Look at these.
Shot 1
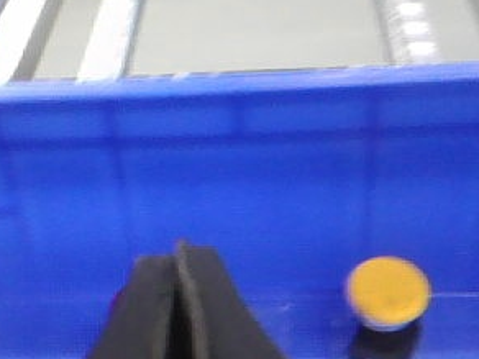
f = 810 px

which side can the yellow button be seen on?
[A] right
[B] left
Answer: A
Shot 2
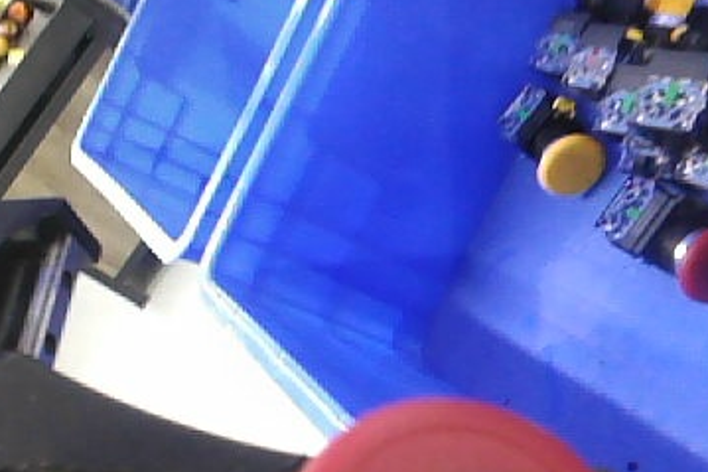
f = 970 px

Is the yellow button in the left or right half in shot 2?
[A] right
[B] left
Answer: A
